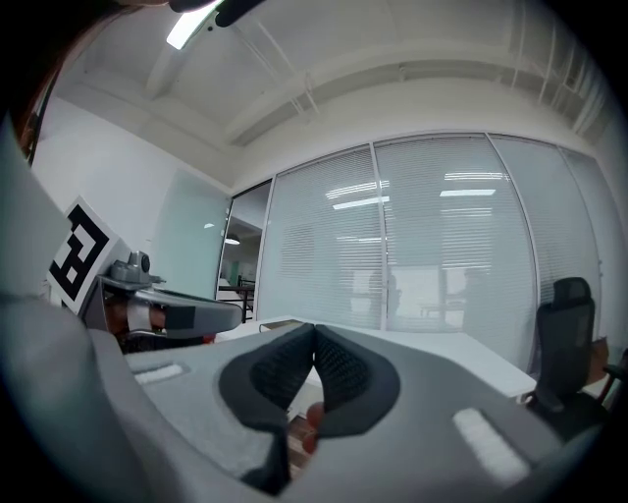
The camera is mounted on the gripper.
[request] Taking the point at [355, 125] as the reference, how far behind it is the point at [289, 122] in depth? A rough figure will do. Reply in plain English.
[reply] 2 feet behind.
[request] Find the distance between the point at [320, 192] and the camera. A rough figure will do. Reply in plain English.
[reply] It's roughly 4 feet from the lens.
[request] The point at [360, 147] further away than the point at [212, 161]?
[reply] no
[request] At what distance from the camera does the point at [425, 159] appear? A rough figure will do. Reply in plain English.
[reply] The camera is 3 feet from the point at [425, 159].
[request] Say the depth of the point at [179, 261]. A rough figure will do. Reply in plain English.
[reply] 5 feet from the camera.
